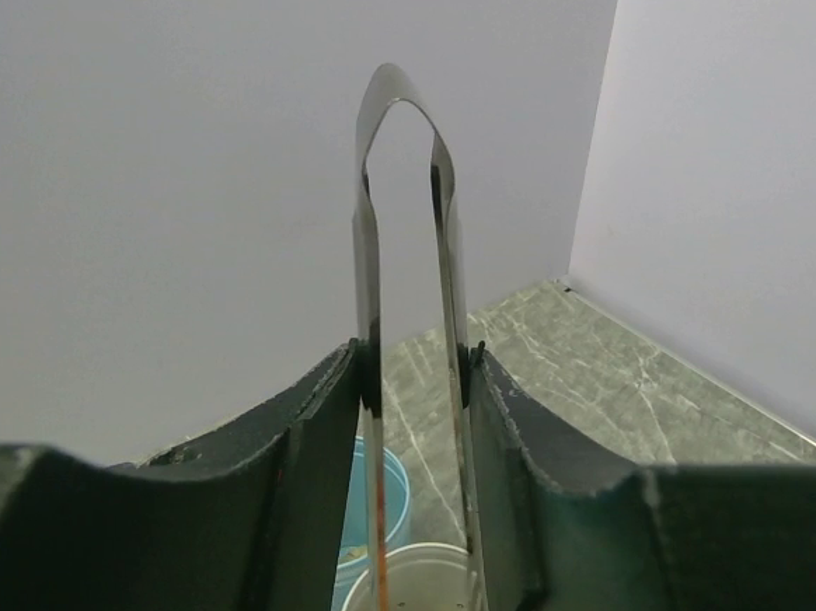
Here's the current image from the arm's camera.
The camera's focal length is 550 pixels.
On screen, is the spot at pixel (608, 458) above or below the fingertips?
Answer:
below
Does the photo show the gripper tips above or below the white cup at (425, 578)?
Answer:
above
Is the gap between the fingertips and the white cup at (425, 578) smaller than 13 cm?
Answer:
no
